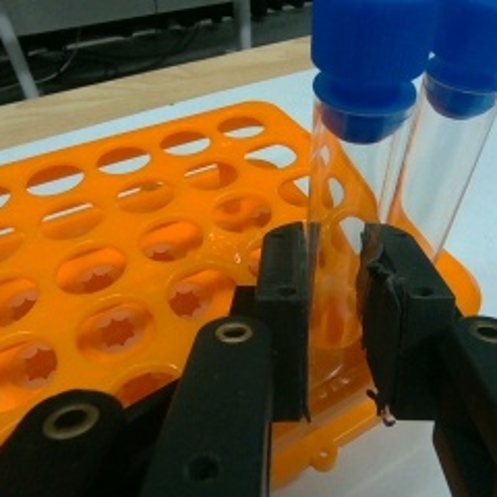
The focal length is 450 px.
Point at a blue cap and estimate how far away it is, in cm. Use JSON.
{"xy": [373, 34], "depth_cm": 5.4}
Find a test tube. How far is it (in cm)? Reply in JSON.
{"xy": [485, 27], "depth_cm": 6.0}
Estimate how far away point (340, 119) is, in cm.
6.2
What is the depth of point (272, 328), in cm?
7.6
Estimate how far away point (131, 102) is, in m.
0.32
